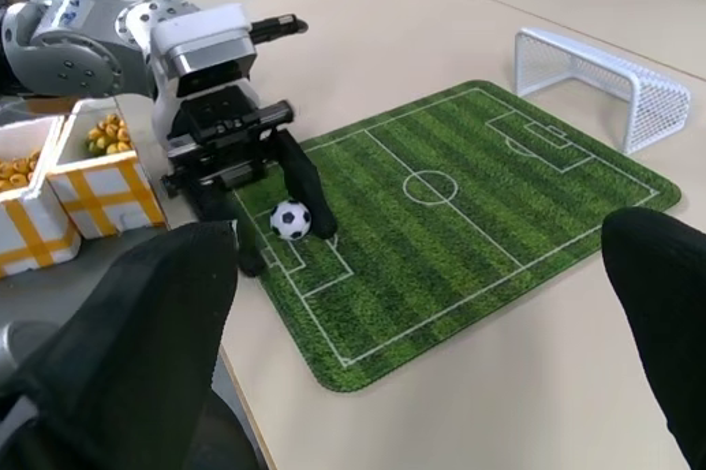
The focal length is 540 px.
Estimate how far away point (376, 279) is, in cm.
28.6
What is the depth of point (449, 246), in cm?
30.2
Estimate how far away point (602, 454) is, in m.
0.204
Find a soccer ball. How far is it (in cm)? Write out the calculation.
Position in the image: (291, 219)
Edge pixels: (277, 235), (305, 206)
Size in the image = √((305 − 277)² + (235 − 206)²) = 40 px
True size ≈ 2.3 cm
Distance = focal length × true size / size in the image = 540 × 2.3 / 40 = 31.1 cm
